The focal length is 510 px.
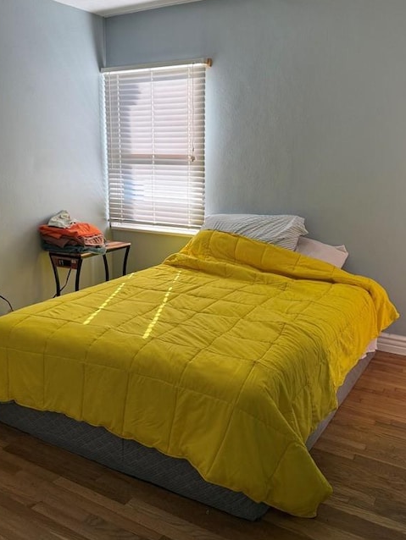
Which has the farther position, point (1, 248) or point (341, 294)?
point (1, 248)

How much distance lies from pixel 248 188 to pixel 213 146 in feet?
1.49

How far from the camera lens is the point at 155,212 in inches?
174

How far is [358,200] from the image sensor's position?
3477mm

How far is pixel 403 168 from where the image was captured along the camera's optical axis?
10.8 feet

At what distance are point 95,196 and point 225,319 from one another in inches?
95.6

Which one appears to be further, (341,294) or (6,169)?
(6,169)

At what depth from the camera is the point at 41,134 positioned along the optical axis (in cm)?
393

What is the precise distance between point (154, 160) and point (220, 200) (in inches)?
28.7

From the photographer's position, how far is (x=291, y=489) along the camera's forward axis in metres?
1.85

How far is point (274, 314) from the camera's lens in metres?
2.60

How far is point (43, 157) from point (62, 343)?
7.08ft

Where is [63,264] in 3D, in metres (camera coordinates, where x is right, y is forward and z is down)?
(-1.07, 3.95, -0.05)

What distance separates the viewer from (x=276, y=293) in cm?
300

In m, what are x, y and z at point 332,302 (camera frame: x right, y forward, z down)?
(0.71, 2.81, 0.18)

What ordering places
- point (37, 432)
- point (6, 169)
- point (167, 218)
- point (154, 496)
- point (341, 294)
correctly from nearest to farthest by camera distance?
point (154, 496) → point (37, 432) → point (341, 294) → point (6, 169) → point (167, 218)

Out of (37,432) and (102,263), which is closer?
(37,432)

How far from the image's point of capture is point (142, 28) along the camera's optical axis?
4150mm

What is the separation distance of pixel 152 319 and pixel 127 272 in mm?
2254

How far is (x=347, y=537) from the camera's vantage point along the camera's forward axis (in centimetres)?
186

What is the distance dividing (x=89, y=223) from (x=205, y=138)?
1251 mm

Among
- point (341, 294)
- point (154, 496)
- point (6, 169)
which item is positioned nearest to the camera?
point (154, 496)

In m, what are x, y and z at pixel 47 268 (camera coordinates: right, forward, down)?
(-1.25, 4.11, -0.01)
